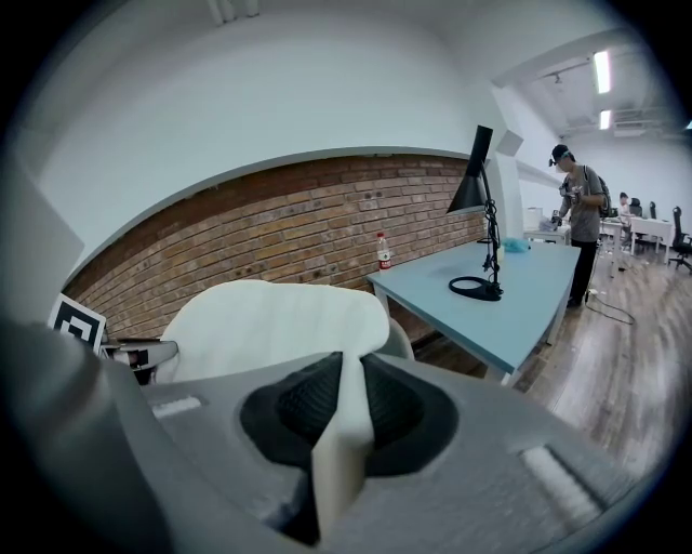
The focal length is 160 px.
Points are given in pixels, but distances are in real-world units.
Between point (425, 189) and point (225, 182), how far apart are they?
1.172 m

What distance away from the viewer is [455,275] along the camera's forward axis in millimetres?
659

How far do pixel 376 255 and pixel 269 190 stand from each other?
2.230ft

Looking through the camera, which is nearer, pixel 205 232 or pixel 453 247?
pixel 205 232

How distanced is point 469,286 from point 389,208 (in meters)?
0.613

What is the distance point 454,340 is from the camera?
1.252 ft

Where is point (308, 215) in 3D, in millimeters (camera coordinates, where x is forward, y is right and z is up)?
(804, -204, 290)

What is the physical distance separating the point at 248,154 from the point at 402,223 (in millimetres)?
892

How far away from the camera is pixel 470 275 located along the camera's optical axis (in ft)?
2.026

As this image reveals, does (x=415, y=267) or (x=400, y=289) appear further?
(x=415, y=267)

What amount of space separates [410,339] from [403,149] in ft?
4.189

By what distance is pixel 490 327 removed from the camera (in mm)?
334

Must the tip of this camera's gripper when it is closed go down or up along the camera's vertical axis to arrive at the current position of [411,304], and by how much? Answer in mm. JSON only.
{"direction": "down", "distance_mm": 62}

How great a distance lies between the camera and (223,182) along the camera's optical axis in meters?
0.642

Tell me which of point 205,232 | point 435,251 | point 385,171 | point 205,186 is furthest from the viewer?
point 435,251

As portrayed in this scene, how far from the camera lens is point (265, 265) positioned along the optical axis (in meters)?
0.793

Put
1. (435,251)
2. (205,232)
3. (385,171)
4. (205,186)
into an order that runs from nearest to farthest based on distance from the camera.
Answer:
1. (205,186)
2. (205,232)
3. (385,171)
4. (435,251)

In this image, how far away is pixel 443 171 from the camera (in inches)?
38.16

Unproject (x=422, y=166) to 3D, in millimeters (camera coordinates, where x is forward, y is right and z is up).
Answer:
(916, 487, 700)

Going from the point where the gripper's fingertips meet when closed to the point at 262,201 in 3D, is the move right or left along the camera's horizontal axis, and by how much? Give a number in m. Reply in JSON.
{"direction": "left", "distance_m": 0.422}

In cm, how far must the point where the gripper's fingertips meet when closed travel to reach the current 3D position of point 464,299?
54.8

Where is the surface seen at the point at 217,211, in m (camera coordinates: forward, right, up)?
(0.670, -0.658, 0.306)

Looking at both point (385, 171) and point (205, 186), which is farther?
point (385, 171)

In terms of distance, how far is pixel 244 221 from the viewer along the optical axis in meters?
0.721

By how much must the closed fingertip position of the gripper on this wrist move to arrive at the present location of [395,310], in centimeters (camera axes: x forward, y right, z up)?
(94.2, 31.8, -19.8)

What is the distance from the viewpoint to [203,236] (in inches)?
26.45

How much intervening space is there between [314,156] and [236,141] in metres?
0.364
